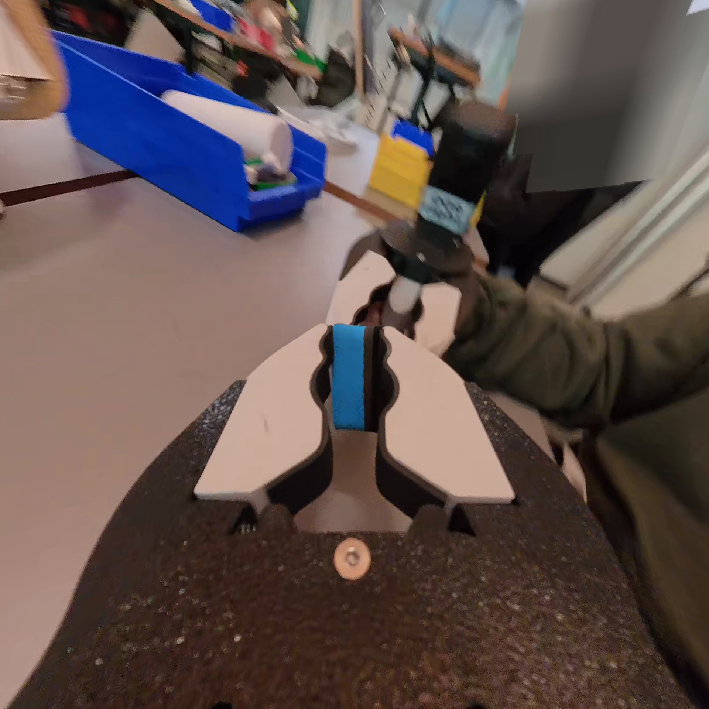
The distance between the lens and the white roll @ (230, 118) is 42.6 cm.
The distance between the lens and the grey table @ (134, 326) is 23.3 cm.
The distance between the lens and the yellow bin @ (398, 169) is 69.8 cm.
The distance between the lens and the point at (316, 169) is 48.9 cm.
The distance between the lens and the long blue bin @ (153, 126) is 33.6 cm.
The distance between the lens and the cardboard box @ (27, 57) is 21.6 cm.
